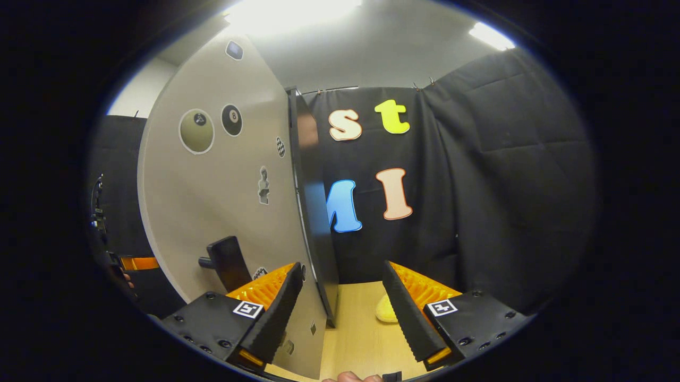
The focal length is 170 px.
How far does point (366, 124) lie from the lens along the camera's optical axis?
92.0 cm

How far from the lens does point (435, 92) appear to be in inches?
30.86

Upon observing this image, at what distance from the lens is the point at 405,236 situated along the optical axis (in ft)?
2.90

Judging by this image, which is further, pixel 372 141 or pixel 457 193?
pixel 372 141

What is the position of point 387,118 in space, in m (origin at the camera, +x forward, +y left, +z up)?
(0.926, -0.286, 0.539)

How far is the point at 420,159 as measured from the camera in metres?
0.90

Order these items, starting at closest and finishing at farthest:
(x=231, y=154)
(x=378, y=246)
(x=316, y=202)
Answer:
(x=231, y=154), (x=316, y=202), (x=378, y=246)

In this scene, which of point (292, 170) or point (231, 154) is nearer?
point (231, 154)

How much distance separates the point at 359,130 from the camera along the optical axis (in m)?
0.92

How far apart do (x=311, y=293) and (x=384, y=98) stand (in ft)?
4.03

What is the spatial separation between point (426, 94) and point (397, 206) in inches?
35.61

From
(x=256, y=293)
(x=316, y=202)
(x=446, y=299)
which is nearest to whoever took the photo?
(x=446, y=299)

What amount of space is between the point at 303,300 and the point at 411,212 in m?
0.77

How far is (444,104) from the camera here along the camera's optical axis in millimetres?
742

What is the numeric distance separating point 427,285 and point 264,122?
34.4cm

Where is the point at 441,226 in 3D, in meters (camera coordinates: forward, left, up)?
(0.807, -0.558, -0.195)

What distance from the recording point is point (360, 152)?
904mm

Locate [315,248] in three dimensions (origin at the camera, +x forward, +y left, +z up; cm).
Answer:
(40.8, 6.3, -15.3)

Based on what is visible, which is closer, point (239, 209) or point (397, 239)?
point (239, 209)

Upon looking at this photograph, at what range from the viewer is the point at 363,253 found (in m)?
0.88

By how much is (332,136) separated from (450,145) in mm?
672

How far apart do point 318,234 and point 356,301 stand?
0.49 meters

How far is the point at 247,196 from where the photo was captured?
20.6 cm
